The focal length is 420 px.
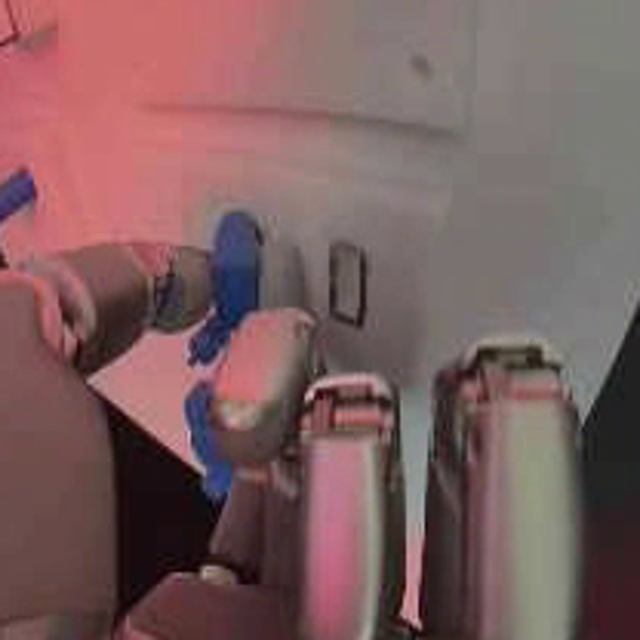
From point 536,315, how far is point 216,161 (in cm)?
10.2

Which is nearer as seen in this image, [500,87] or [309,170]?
[500,87]

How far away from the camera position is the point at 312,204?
12.1cm

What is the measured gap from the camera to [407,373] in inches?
5.31

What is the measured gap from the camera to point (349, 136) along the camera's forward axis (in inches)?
4.22

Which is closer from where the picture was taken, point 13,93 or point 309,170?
point 309,170

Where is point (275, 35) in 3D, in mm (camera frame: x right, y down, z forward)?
(-8, -57, 97)

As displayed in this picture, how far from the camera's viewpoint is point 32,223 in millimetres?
207

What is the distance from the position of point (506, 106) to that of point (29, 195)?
0.214 meters

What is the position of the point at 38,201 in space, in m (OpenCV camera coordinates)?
(-0.152, -0.055, 0.191)

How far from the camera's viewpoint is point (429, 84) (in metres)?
0.089

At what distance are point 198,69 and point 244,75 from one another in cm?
1.6

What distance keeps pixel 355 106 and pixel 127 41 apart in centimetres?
8.0

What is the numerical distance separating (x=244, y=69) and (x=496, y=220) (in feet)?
0.234

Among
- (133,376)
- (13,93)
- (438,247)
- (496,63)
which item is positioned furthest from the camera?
(133,376)

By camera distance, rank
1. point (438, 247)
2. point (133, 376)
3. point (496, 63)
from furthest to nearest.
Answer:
point (133, 376) → point (438, 247) → point (496, 63)

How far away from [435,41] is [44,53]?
16.0cm

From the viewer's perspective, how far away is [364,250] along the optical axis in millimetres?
120

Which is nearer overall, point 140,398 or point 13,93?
point 13,93

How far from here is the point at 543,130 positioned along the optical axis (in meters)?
0.085

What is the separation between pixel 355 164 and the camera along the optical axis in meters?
0.110

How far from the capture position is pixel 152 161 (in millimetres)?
145

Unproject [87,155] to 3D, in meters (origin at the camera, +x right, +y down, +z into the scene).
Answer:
(-0.101, -0.061, 0.162)
